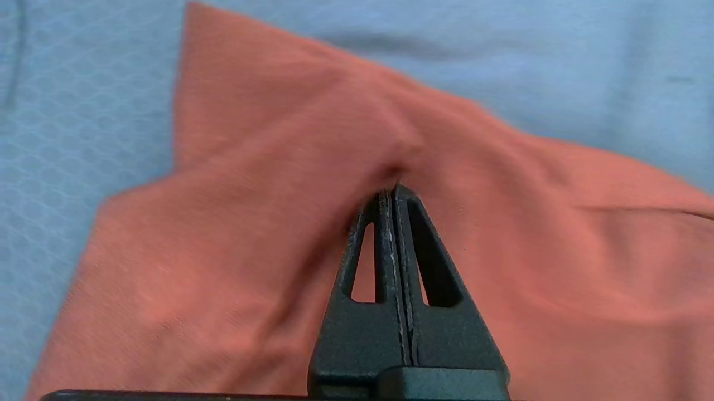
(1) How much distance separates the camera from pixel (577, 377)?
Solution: Approximately 0.161 meters.
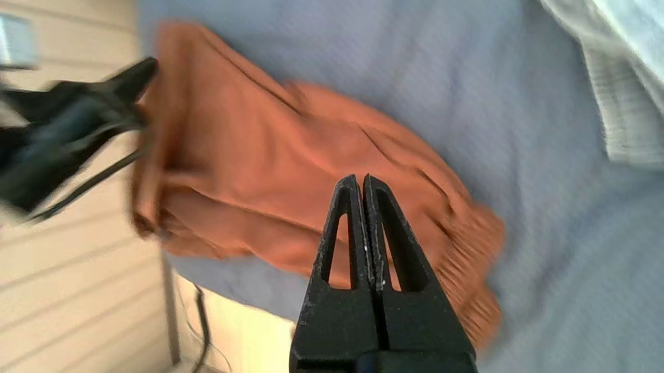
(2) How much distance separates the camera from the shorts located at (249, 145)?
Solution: Approximately 0.373 meters.
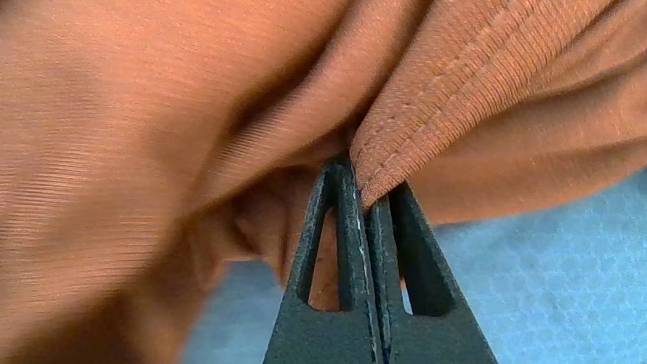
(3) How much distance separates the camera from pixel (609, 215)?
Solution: Approximately 0.168 meters.
